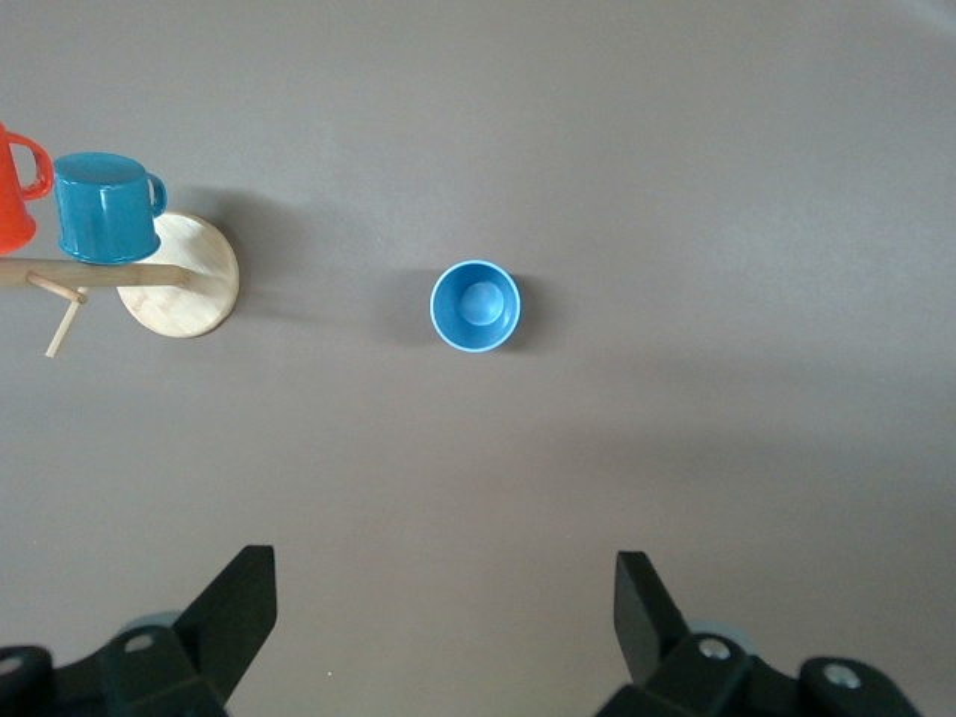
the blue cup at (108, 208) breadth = 8.8 cm
